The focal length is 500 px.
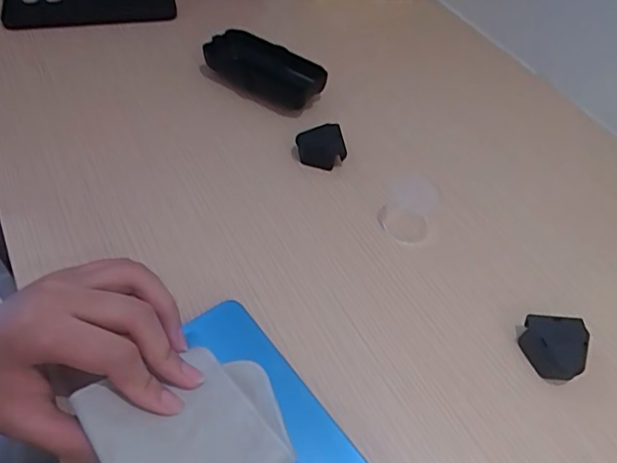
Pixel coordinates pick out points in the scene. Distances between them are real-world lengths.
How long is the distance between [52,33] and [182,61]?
128 millimetres

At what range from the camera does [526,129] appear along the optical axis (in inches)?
17.18

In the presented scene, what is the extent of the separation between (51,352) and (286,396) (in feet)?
0.399

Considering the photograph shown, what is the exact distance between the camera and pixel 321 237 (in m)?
0.351

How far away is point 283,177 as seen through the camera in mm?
392

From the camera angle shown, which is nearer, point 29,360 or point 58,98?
point 29,360

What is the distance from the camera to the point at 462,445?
0.280 m

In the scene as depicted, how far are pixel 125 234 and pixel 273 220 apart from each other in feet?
0.339

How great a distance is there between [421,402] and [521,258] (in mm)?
133

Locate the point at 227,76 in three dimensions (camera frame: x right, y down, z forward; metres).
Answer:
(-0.074, -0.141, 0.459)

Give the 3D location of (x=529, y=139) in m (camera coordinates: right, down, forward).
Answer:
(0.187, -0.078, 0.429)

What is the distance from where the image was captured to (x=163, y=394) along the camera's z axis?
0.841ft

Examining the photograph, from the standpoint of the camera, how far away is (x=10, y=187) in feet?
1.197

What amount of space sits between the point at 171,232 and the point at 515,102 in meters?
0.325

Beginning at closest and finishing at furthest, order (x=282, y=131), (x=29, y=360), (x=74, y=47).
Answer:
(x=29, y=360) → (x=282, y=131) → (x=74, y=47)

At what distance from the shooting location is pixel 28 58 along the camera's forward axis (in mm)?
469

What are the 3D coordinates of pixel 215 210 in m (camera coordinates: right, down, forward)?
(-0.067, -0.015, 0.365)

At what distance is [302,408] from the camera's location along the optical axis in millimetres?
277

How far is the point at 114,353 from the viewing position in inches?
9.42

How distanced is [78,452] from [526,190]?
34.7 centimetres

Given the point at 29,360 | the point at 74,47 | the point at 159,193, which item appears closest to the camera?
the point at 29,360

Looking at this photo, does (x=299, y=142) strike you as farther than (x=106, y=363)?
Yes
